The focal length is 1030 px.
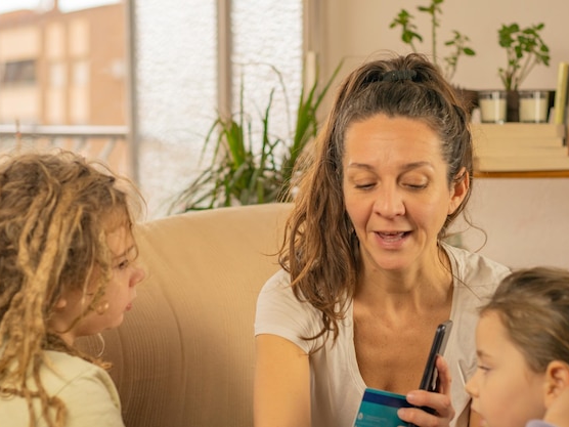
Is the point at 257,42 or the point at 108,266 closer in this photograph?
the point at 108,266

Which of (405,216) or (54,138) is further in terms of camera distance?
(54,138)

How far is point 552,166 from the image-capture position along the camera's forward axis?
3.66 meters

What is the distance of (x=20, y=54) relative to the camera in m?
3.61

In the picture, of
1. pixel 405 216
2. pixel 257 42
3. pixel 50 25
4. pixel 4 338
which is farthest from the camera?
pixel 257 42

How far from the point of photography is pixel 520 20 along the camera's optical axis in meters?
4.20

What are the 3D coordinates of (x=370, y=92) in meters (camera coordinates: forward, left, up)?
(1.80, -0.15, 0.21)

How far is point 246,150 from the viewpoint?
4194 mm

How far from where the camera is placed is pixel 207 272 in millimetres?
2149

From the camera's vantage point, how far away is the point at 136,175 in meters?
4.09

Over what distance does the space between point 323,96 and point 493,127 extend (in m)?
0.75

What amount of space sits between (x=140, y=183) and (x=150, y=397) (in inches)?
85.8

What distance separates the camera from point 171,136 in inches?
163

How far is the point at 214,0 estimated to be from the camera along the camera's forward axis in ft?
14.2

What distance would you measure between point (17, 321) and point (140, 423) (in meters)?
0.63

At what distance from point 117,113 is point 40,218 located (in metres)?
2.62

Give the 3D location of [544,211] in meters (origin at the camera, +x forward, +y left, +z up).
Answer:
(4.21, -1.07, 0.01)

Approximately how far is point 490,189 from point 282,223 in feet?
6.99

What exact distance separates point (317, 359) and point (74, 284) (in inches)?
22.4

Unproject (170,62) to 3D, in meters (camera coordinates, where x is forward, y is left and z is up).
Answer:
(4.13, 0.46, 0.61)

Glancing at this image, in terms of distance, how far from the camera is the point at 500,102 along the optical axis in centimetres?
373

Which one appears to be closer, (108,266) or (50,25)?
(108,266)

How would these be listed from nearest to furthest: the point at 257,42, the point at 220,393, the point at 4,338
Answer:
the point at 4,338, the point at 220,393, the point at 257,42
